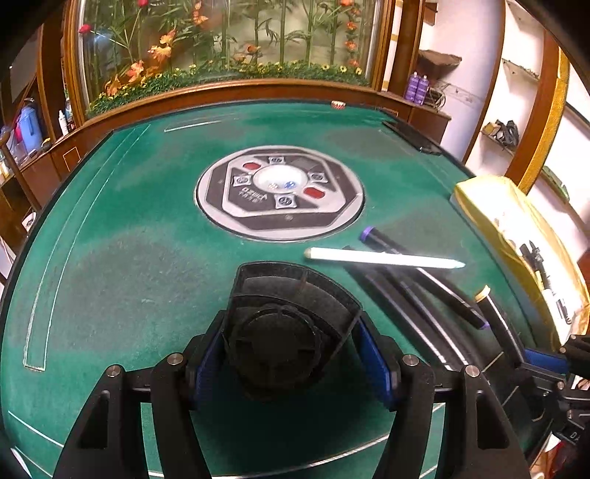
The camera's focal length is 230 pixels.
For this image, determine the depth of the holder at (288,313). approx. 10 cm
